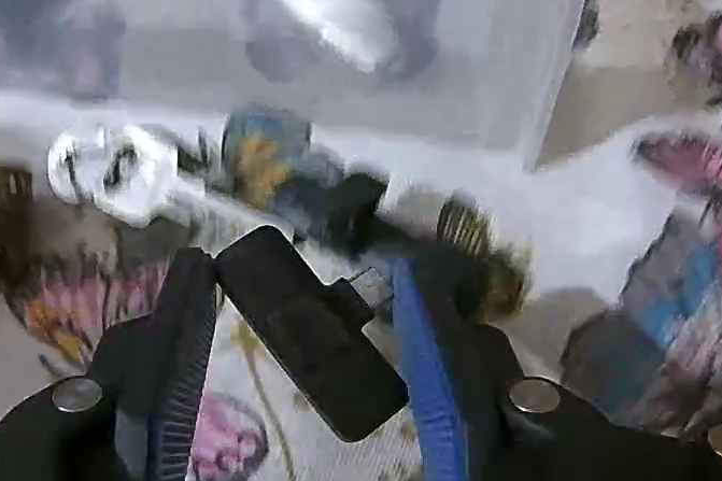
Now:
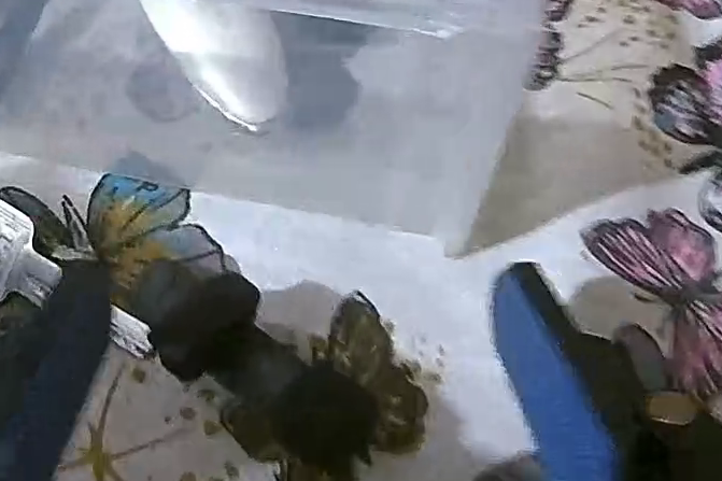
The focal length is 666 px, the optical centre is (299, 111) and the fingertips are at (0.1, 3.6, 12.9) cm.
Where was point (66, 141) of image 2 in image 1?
[191, 97]
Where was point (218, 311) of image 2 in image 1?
[353, 196]
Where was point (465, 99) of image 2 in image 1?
[535, 32]
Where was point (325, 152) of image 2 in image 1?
[426, 79]
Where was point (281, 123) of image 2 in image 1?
[384, 65]
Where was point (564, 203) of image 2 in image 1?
[613, 127]
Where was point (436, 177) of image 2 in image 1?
[514, 101]
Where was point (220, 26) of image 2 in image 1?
out of view
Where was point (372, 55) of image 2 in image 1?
[460, 0]
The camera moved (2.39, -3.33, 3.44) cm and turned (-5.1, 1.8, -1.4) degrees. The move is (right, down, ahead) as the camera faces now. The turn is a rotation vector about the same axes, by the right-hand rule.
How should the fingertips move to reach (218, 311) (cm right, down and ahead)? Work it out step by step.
Match in image 1: (353, 196)
Lens distortion: small
Without the rotation = (353, 196) rotated by (5.1, -1.8, 1.4) degrees = (330, 137)
Parallax in y = 137 - 311 = -174 px
Pixels from centre = 137 - 111 = 26 px
Depth = (focal length * move down - pixels from centre * move ahead) / parallax = (666 * (-3.33) - 26 * 3.44) / (-174) = (-2217.78 - 89.44) / (-174) = -2307.22 / (-174) = 13.3 cm
Right of the camera = (x - centre x) * depth / focal length = (218 - 299) * 13.3 / 666 = -1.6 cm
Down from the camera = (y - centre y) * depth / focal length = (311 - 111) * 13.3 / 666 = 4.0 cm
From the fingertips = (right, down, depth) - fingertips = (-1.6, 4.0, 13.3) - (0.1, 3.6, 12.9) = (-1.7, 0.4, 0.4) cm
Would the fingertips close on that exact spot? yes
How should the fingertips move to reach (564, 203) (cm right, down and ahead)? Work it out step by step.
Match in image 1: (613, 127)
Lens distortion: large, but it mostly cancels out here
Without the rotation = (613, 127) rotated by (5.1, -1.8, 1.4) degrees = (588, 75)
Parallax in y = 75 - 203 = -128 px
Pixels from centre = 75 - 111 = -36 px
Depth = (focal length * move down - pixels from centre * move ahead) / parallax = (666 * (-3.33) - (-36) * 3.44) / (-128) = (-2217.78 - (-123.84)) / (-128) = -2093.94 / (-128) = 16.4 cm
Right of the camera ~ 7.0 cm
Down from the camera ~ 2.4 cm
From the fingertips = (right, down, depth) - fingertips = (7.0, 2.4, 16.4) - (0.1, 3.6, 12.9) = (6.9, -1.2, 3.5) cm
Would the fingertips close on that exact spot? no
